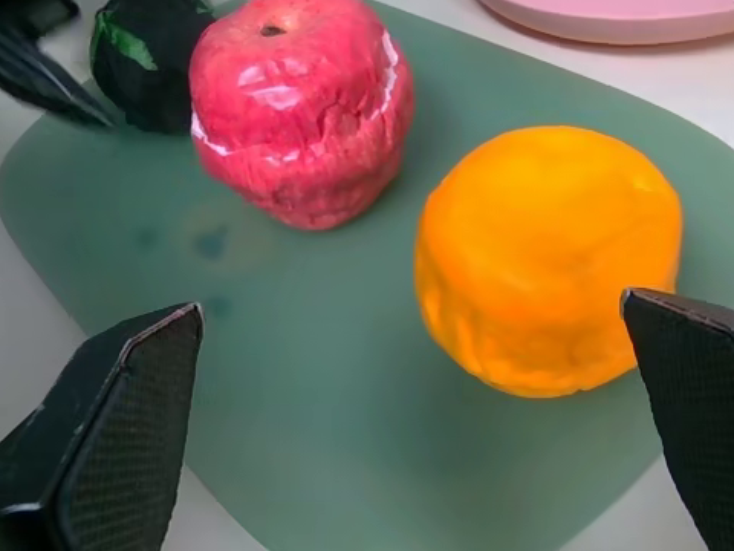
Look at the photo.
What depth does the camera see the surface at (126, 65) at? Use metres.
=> 0.228 m
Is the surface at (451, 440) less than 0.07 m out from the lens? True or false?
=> False
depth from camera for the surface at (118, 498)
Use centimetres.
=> 6.6 cm
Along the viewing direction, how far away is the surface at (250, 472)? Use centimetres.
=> 16.9 cm
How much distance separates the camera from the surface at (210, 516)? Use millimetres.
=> 164 mm
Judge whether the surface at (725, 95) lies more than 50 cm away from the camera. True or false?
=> False
